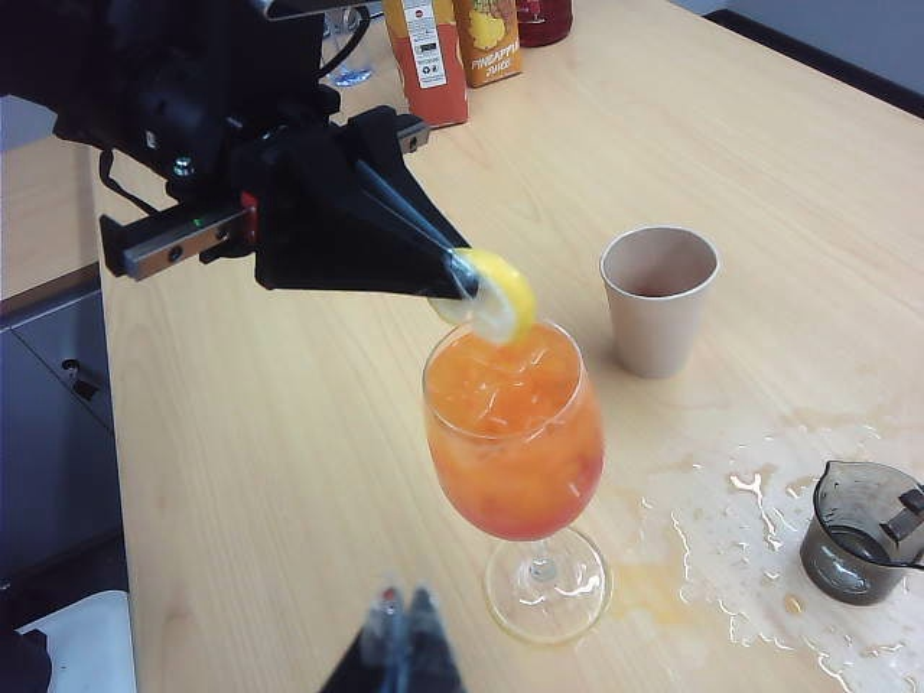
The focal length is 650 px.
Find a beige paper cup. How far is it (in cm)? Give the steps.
Position in the image: (659, 270)
Edge pixels: (624, 365), (672, 226)
Span in pixels = sqrt((672 - 624)^2 + (365 - 226)^2) = 147 px
Actual span: about 10.7 cm
Distance = focal length * actual span / span in pixels = 650 * 10.7 / 147 = 47.3 cm
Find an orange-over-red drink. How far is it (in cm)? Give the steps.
Position in the image: (514, 433)
Edge pixels: (428, 436), (601, 429)
Span in pixels = sqrt((601 - 428)^2 + (436 - 429)^2) = 173 px
Actual span: about 7.0 cm
Distance = focal length * actual span / span in pixels = 650 * 7.0 / 173 = 26.3 cm
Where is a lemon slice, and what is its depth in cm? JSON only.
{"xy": [501, 309], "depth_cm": 24.8}
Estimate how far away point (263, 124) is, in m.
0.248
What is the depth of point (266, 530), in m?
0.461
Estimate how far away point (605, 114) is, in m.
0.753
